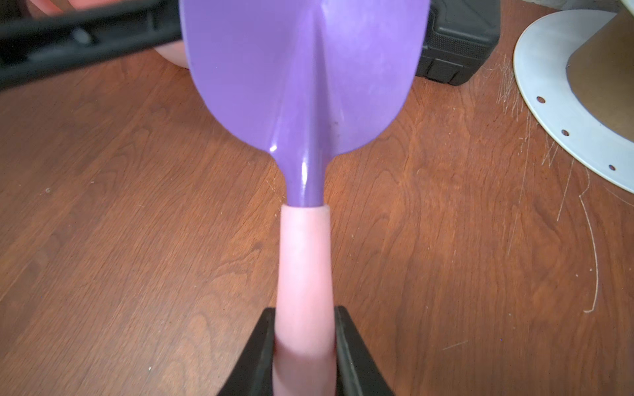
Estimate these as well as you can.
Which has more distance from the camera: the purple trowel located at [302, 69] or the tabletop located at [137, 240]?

The tabletop is the more distant one.

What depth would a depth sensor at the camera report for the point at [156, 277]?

Maybe 21.1 centimetres.

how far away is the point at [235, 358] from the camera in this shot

Estimated at 18.7 centimetres.

